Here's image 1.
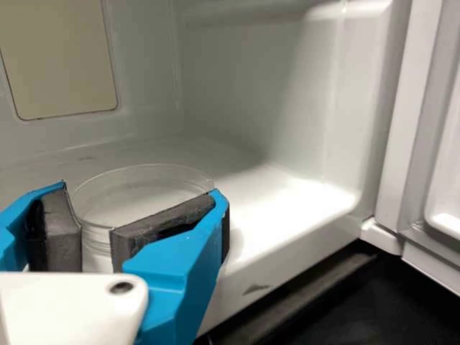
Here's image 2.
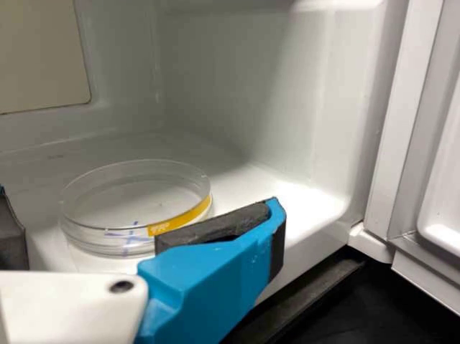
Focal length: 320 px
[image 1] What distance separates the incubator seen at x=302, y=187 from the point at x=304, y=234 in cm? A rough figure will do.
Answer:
6 cm
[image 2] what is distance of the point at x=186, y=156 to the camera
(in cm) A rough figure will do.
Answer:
31 cm
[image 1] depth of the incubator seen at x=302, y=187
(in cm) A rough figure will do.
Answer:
26 cm
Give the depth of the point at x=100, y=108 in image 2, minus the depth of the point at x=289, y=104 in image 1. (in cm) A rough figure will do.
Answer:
10 cm
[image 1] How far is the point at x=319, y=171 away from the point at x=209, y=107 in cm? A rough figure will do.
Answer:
16 cm
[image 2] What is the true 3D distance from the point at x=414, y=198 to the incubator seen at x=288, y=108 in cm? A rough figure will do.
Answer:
10 cm
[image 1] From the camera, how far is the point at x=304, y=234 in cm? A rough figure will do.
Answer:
21 cm
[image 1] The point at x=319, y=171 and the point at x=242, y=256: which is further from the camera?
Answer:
the point at x=319, y=171
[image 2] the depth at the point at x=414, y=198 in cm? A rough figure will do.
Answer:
19 cm
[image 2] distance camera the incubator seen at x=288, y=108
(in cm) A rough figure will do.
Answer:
24 cm
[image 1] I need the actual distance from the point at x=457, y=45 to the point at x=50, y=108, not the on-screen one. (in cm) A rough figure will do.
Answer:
35 cm
